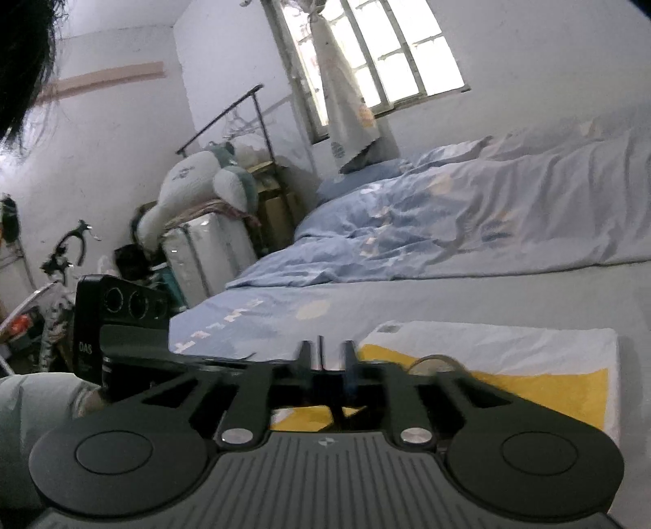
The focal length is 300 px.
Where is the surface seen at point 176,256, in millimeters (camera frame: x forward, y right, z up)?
(1442, -769, 97)

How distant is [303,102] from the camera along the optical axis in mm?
1612

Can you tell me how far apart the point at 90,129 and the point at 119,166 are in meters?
0.419

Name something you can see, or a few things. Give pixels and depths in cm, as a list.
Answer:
- bed [509,297]: 44.8 cm

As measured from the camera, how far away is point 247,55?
1631mm

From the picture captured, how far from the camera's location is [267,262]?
3.902 ft

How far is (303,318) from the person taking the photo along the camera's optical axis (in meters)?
0.653

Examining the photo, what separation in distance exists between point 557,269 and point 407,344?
0.358m

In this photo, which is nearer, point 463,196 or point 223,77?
point 463,196

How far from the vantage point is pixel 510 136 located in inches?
35.77

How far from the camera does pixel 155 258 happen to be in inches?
64.57

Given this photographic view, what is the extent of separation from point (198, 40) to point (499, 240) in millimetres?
2636

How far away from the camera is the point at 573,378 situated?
0.218m

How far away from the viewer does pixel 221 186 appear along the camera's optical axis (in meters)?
1.387

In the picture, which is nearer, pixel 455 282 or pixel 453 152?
pixel 455 282

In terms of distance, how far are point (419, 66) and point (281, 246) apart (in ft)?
4.049

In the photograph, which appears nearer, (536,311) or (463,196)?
(536,311)

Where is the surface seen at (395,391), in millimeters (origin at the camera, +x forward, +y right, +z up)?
(75, 19, -31)
